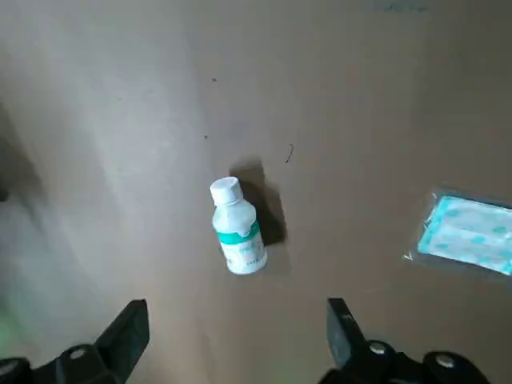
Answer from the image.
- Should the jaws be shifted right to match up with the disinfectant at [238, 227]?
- Nope
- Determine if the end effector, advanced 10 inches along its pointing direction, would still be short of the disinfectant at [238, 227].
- Nope
